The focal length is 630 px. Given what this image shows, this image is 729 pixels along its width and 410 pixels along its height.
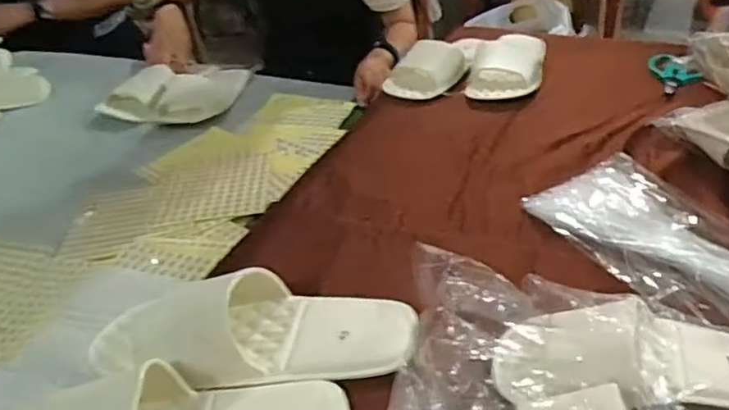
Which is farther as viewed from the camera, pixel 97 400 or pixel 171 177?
pixel 171 177

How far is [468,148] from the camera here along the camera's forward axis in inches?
30.63

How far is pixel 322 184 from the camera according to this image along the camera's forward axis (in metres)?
0.765

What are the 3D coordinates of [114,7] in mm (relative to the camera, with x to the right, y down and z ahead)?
(-630, -510, 1715)

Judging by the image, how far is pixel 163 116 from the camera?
1127mm

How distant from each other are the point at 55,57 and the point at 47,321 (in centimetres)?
79.1

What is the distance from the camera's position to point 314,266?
2.056 feet

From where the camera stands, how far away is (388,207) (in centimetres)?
69.7

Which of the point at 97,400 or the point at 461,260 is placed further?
the point at 461,260

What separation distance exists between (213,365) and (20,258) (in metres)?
0.470

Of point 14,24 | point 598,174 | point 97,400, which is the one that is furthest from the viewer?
point 14,24

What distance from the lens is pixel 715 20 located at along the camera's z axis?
1125 mm

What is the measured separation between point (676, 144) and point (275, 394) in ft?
1.781

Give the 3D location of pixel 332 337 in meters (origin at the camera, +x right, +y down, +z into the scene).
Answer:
(-0.024, 0.109, 0.543)

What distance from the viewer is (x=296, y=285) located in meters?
0.605

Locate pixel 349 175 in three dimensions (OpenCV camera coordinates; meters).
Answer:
(-0.015, -0.037, 0.770)

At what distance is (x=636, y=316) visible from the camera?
18.20 inches

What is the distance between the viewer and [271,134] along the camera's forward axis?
105.4cm

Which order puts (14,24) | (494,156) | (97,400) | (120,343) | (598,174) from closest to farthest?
(97,400)
(120,343)
(598,174)
(494,156)
(14,24)

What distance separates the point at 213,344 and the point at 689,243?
0.425m

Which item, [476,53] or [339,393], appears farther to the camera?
[476,53]

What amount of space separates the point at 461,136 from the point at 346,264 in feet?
0.877

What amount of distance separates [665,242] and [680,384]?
16.5 cm
